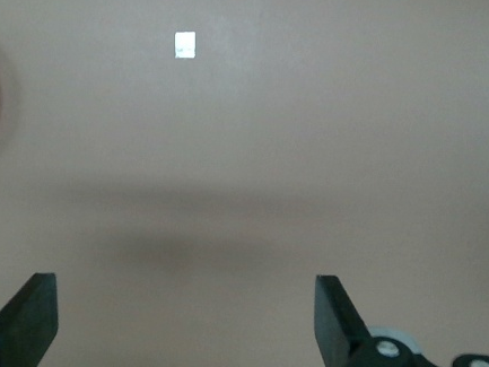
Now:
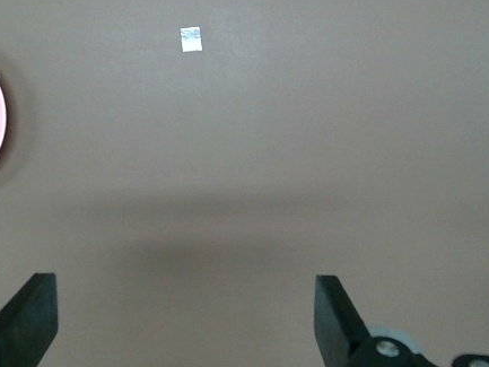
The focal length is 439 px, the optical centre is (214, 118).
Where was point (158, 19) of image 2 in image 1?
[154, 21]
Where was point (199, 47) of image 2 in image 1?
[192, 54]
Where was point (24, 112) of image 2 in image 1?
[8, 100]
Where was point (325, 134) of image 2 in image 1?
[310, 154]
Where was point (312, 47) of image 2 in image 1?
[306, 66]
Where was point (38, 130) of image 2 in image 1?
[21, 119]
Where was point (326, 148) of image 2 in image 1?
[310, 168]
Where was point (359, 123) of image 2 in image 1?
[345, 146]
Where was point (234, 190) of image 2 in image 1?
[212, 200]
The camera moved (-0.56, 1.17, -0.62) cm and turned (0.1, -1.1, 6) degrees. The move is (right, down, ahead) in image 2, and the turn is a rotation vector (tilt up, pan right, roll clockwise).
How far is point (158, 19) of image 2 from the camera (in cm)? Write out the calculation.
In image 1: (154, 21)
Lens distortion: small
Without the rotation = (154, 21) rotated by (-0.1, 1.1, -6) degrees = (153, 28)
Disparity in y = 28 - 19 = 9 px, too small to triangulate
Estimated depth ≈ 54.7 cm
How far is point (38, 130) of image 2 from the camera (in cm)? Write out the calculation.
In image 1: (21, 119)
Lens distortion: small
Without the rotation = (21, 119) rotated by (-0.1, 1.1, -6) degrees = (32, 139)
Disparity in y = 139 - 130 = 9 px, too small to triangulate
Estimated depth ≈ 55.0 cm
